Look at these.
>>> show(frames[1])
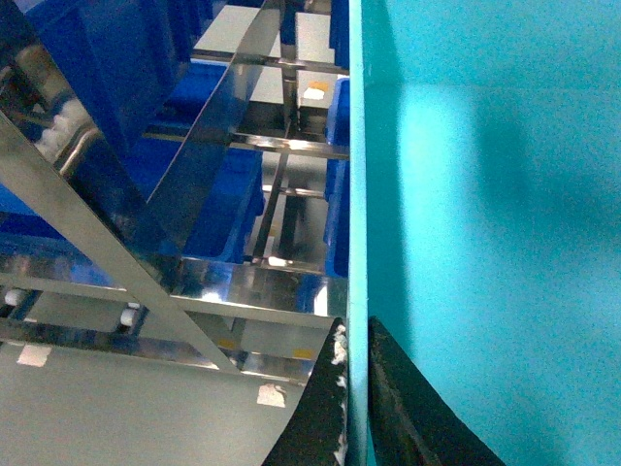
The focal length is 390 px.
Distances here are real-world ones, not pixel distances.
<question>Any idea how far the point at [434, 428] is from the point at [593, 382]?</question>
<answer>14.9 centimeters</answer>
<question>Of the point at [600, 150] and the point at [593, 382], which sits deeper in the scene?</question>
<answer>The point at [600, 150]</answer>
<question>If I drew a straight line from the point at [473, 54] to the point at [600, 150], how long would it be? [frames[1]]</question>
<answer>8.7 centimeters</answer>
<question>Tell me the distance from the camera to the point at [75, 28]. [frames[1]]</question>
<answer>31.1 centimeters</answer>
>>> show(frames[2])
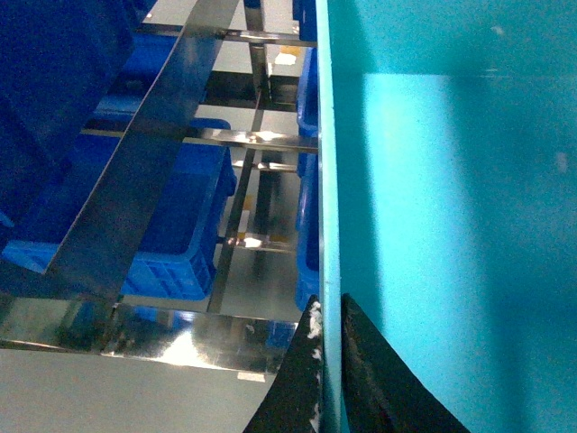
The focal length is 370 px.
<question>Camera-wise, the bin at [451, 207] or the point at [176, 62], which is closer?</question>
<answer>The bin at [451, 207]</answer>
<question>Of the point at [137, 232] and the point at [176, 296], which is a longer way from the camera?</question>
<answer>The point at [176, 296]</answer>
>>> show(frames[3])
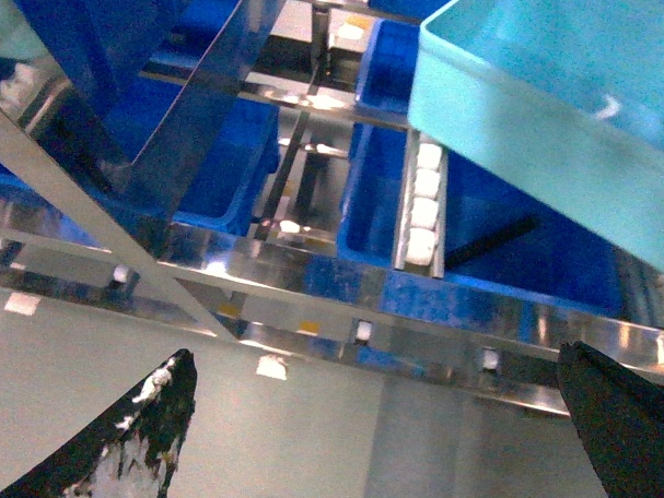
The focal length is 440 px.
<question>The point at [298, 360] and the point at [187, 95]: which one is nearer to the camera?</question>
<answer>The point at [187, 95]</answer>
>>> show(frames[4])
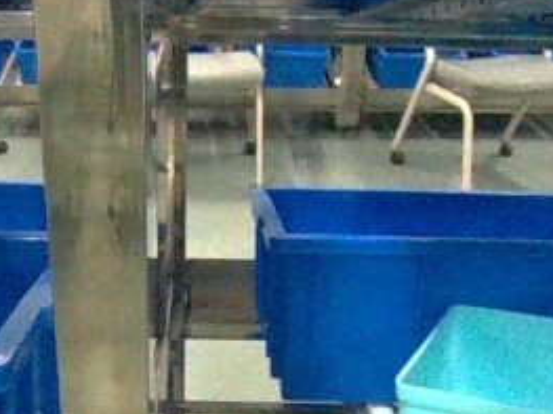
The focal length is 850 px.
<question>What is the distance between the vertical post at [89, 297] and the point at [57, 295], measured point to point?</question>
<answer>1.2 centimeters</answer>
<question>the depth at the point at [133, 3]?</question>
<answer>29.0 centimeters</answer>
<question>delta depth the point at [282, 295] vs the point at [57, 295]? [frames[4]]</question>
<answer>51.2 centimeters</answer>
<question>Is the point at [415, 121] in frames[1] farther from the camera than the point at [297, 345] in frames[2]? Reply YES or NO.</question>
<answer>YES</answer>
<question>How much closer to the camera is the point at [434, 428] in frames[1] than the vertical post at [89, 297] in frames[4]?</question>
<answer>25.9 centimeters</answer>
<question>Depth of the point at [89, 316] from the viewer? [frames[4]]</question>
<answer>32.7 centimeters</answer>
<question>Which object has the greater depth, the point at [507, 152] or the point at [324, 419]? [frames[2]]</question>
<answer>The point at [507, 152]</answer>
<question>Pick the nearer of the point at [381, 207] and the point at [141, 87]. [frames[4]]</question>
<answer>The point at [141, 87]</answer>
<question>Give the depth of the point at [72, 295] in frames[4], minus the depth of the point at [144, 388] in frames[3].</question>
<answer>24.1 centimeters</answer>
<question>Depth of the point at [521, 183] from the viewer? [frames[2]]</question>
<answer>20.3 centimeters</answer>
